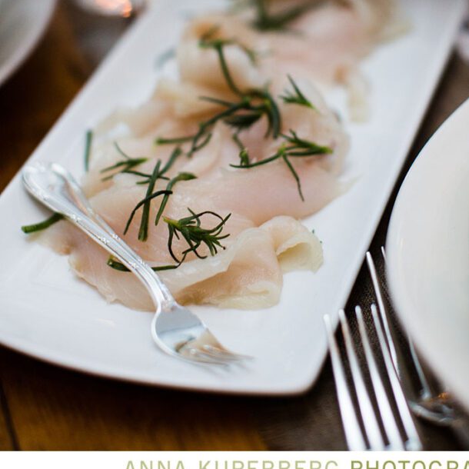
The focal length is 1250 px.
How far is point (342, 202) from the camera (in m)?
0.598
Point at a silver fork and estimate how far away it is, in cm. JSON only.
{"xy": [168, 311], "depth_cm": 53.0}
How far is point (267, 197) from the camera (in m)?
0.588
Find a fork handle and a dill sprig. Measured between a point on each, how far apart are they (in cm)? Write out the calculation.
Fork handle: at (92, 226), depth ≈ 57.1 cm
Dill sprig: at (287, 154), depth ≈ 60.4 cm
Offset across the image ≈ 9.5 cm
Depth offset = 60.4 − 57.1 = 3.3 cm
Distance = √(offset across the image² + depth offset²) = √(9.5² + 3.3²) = 10.1 cm
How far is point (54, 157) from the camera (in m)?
0.632
